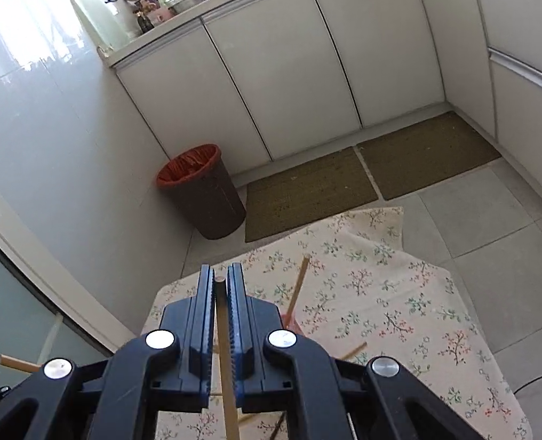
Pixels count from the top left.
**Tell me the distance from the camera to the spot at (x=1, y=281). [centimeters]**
40 centimetres

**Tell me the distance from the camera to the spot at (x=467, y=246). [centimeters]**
79 centimetres

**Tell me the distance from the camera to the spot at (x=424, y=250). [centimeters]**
84 centimetres

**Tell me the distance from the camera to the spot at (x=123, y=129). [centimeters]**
105 centimetres

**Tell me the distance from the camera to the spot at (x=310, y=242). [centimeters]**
66 centimetres

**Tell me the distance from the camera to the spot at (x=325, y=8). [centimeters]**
95 centimetres

